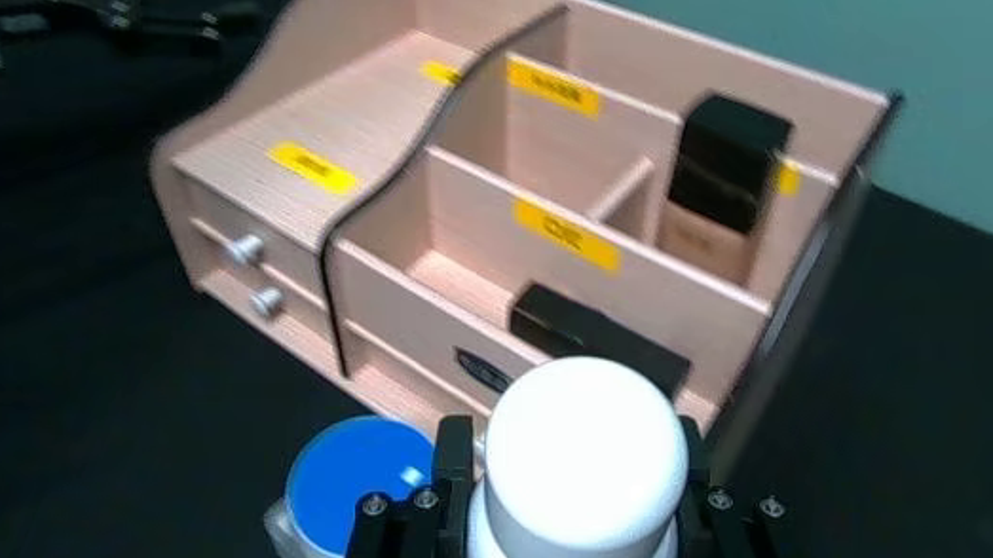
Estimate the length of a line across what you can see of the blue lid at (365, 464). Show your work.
Actual size ≈ 5.0 cm
Edge pixels: (294, 523), (410, 428)
Size in pixels = sqrt((410 - 294)^2 + (523 - 428)^2) = 150 px
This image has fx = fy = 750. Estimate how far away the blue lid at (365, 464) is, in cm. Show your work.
Depth = focal length * actual size / size in pixels = 750 * 5.0 / 150 = 25.0 cm
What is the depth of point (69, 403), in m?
0.34
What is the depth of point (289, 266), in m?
0.34
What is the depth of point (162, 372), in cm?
35.6
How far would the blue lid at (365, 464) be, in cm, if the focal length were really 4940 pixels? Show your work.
Depth = focal length * actual size / size in pixels = 4940 * 5.0 / 150 = 164.7 cm
